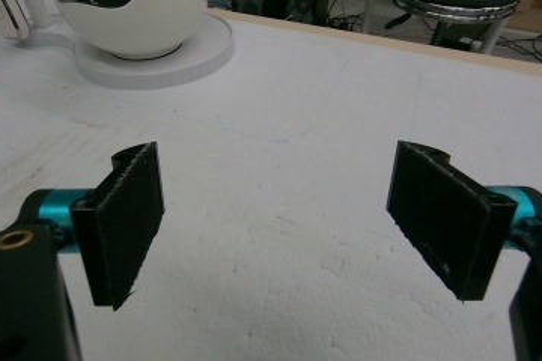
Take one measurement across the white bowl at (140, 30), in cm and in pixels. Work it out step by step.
True span ≈ 10.4 cm
Edge pixels: (74, 30), (194, 30)
Span in the image = 194 − 74 = 120 px
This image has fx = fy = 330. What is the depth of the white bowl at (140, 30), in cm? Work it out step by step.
Distance = focal length × true span / span in the image = 330 × 10.4 / 120 = 28.6 cm
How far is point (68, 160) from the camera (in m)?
0.232
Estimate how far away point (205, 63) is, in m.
0.307
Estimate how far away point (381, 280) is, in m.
0.166
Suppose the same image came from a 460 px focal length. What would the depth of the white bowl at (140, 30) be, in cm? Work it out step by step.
Distance = focal length × true span / span in the image = 460 × 10.4 / 120 = 39.9 cm
